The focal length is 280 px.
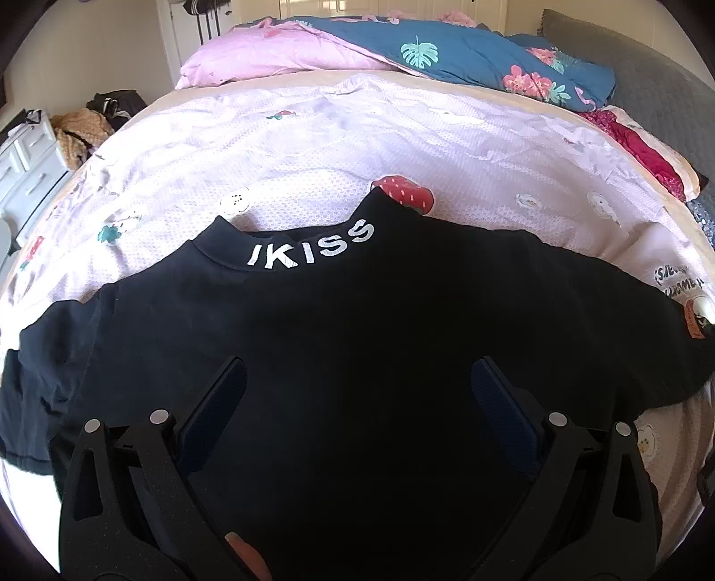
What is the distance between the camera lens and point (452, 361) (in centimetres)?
14.0

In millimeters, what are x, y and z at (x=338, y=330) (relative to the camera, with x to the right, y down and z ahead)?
(-10, 26, 153)

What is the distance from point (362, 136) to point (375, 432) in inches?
12.79

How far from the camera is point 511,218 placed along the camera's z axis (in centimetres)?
22.8

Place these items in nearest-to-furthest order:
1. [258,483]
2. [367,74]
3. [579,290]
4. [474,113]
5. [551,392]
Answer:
[258,483]
[551,392]
[579,290]
[474,113]
[367,74]

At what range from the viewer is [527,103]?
0.578 m

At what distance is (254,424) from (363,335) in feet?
0.253

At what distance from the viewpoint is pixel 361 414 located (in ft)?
0.411

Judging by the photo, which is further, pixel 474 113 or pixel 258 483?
pixel 474 113

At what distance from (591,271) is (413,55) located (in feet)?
2.616

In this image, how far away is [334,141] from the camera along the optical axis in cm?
30.5

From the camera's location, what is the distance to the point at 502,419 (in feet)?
0.252

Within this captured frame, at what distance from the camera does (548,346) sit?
137mm

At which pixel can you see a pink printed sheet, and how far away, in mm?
[339, 148], 293 mm

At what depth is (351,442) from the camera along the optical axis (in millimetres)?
116

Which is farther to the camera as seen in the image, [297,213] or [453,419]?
[297,213]

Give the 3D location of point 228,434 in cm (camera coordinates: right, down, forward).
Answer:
(-6.6, 7.7, 11.5)

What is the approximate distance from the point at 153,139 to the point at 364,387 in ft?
1.744
